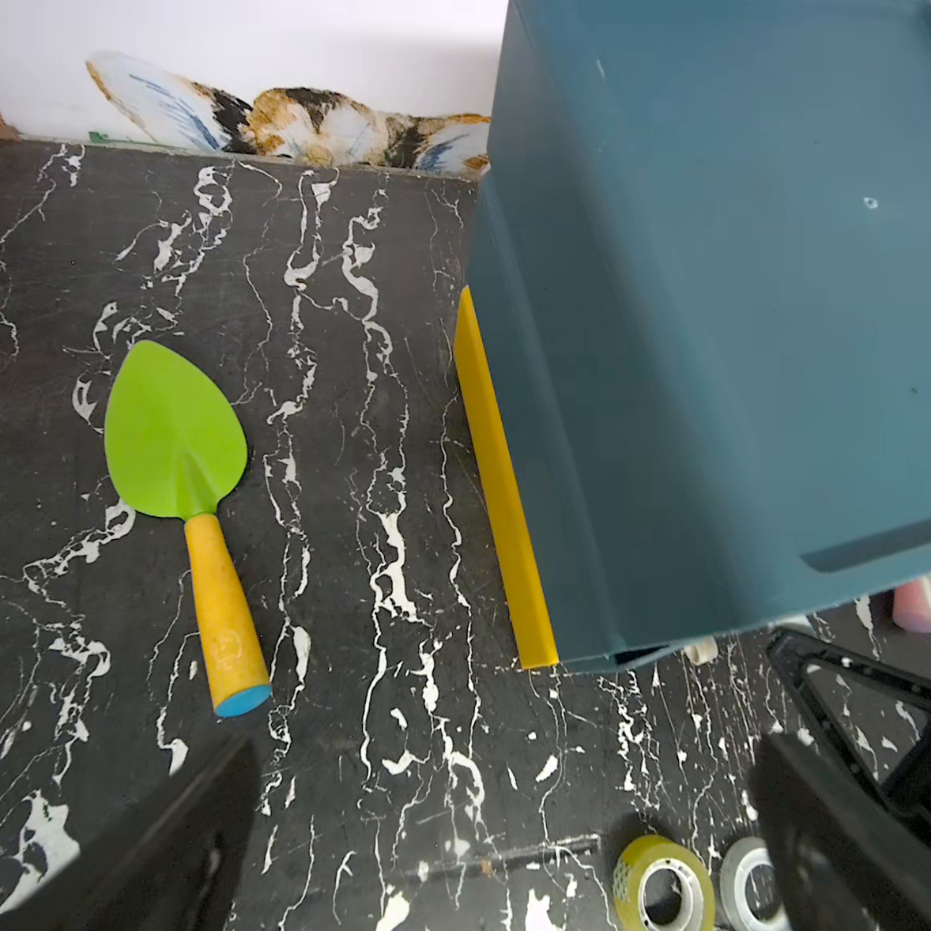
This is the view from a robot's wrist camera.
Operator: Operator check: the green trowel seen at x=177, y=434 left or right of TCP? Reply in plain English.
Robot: The lateral correction needed for the green trowel seen at x=177, y=434 is to the left.
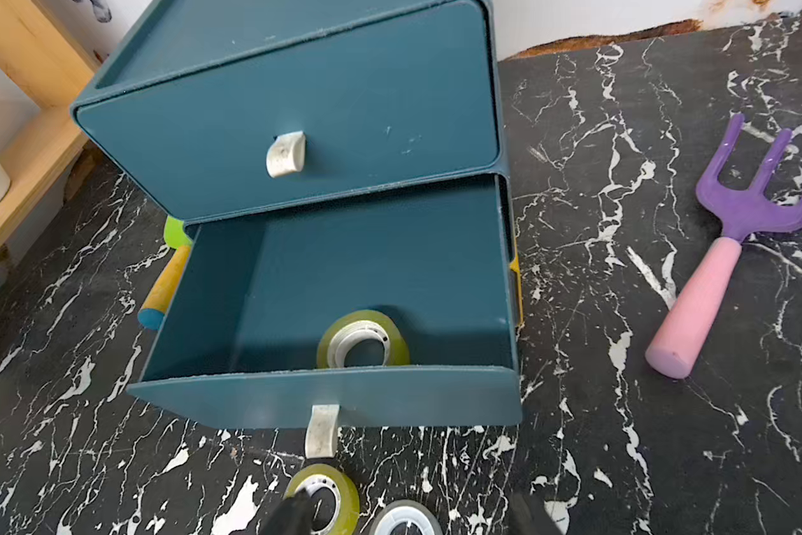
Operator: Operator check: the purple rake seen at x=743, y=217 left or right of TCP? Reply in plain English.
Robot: The lateral correction needed for the purple rake seen at x=743, y=217 is to the right.
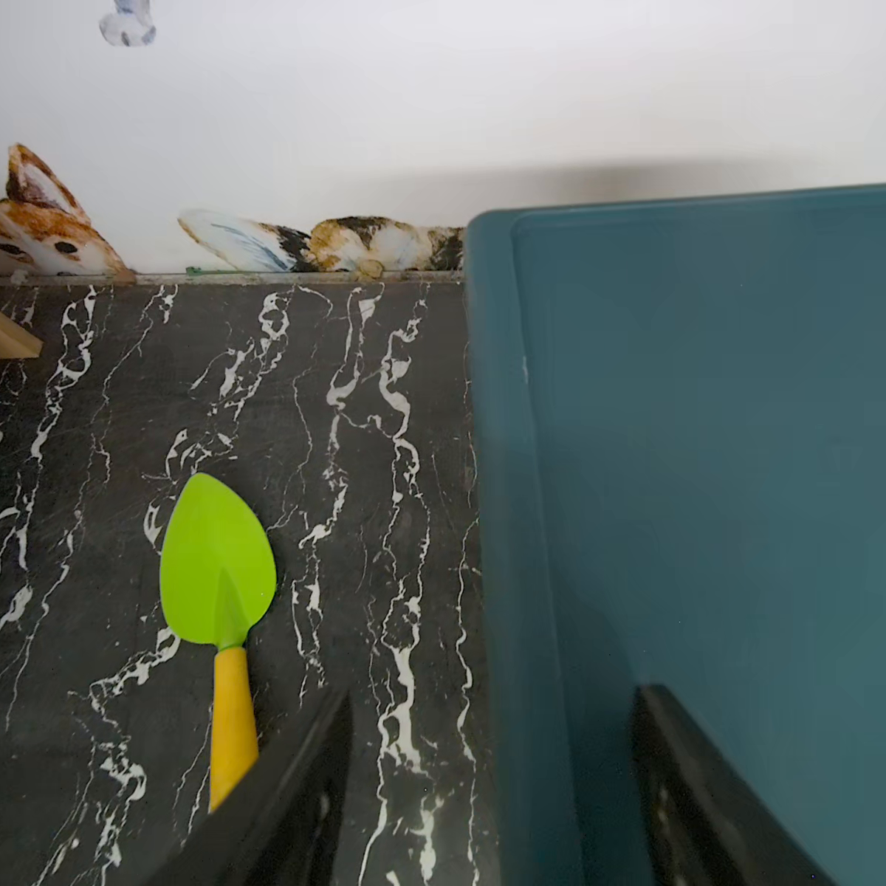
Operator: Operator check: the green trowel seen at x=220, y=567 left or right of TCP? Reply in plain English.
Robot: The lateral correction needed for the green trowel seen at x=220, y=567 is to the left.
